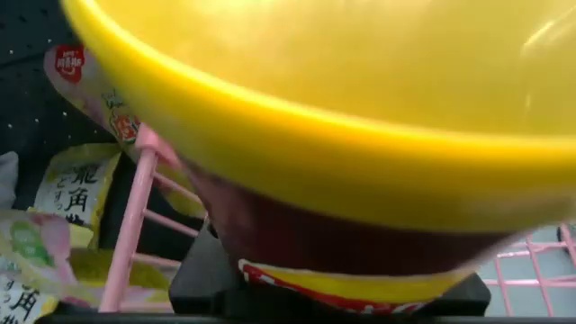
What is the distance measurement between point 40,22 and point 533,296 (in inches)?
20.95

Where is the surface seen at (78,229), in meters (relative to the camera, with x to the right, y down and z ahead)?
(-0.272, 0.086, 0.384)

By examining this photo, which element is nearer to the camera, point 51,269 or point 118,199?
point 51,269

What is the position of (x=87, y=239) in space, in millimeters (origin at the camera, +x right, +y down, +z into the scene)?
(-255, 97, 376)

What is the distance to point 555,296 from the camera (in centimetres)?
30.3

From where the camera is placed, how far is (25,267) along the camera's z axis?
201 mm

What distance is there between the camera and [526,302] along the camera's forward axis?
304 millimetres

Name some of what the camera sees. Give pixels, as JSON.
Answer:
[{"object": "yellow lid", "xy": [360, 107]}]

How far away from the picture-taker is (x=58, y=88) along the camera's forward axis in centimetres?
27.3

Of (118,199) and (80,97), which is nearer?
(80,97)

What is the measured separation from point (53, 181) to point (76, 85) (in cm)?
26.1

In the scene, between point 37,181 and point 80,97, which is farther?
point 37,181

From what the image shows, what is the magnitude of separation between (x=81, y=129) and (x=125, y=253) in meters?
0.376

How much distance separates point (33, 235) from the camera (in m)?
0.181

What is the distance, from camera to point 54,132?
0.429 meters

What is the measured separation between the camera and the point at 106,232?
0.393 meters

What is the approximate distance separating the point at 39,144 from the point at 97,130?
0.117 meters

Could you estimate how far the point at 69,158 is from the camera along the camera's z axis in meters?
0.453
